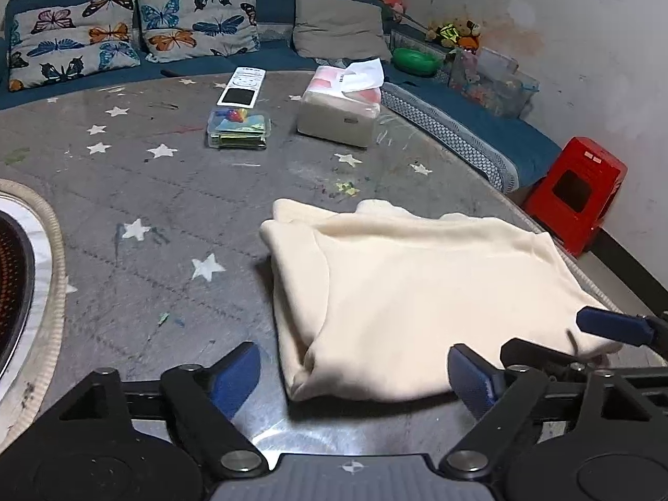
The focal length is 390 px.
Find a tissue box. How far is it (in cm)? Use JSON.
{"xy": [330, 113], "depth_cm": 41.1}
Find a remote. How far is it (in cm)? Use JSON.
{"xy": [243, 87], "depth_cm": 46.8}
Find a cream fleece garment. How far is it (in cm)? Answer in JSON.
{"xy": [379, 287], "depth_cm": 23.9}
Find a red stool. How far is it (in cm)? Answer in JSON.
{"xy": [571, 202], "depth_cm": 156.1}
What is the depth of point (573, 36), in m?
1.561
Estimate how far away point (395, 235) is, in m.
0.299
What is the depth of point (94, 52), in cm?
118.3
